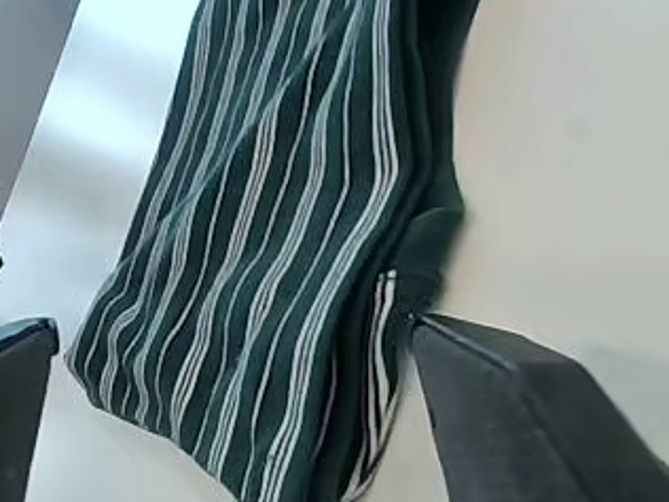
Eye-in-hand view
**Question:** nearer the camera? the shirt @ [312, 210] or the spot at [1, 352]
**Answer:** The spot at [1, 352].

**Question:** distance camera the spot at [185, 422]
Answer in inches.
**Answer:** Around 8.7 in.

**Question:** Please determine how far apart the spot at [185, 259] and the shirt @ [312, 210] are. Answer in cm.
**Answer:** Around 8.8 cm.

